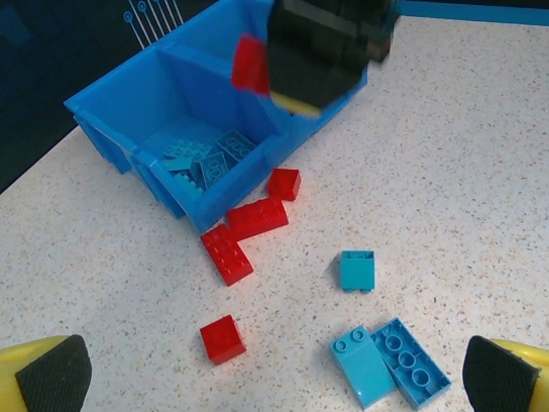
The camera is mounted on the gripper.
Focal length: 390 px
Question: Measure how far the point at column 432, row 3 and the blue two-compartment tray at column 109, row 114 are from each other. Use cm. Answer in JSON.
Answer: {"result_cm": 57.1}

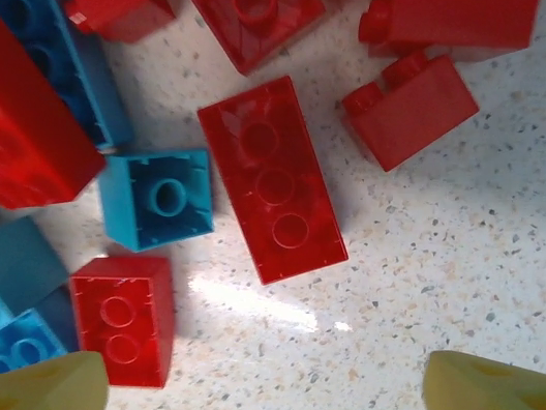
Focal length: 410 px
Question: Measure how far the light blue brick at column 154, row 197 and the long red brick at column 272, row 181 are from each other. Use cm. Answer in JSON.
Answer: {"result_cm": 4.0}

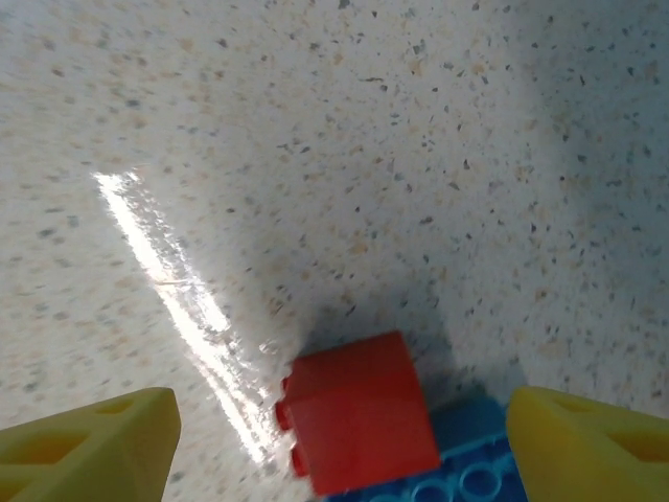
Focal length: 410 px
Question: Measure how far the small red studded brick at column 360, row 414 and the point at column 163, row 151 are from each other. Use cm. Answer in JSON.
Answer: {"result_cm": 10.3}

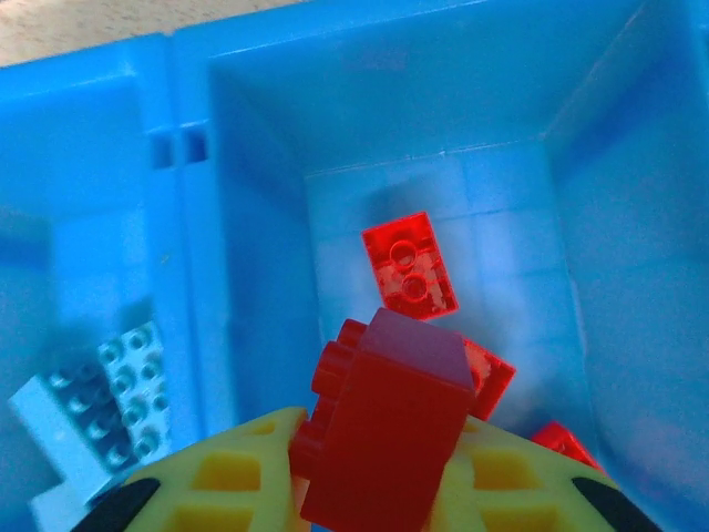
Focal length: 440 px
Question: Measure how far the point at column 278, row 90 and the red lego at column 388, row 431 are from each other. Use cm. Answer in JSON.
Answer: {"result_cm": 12.0}

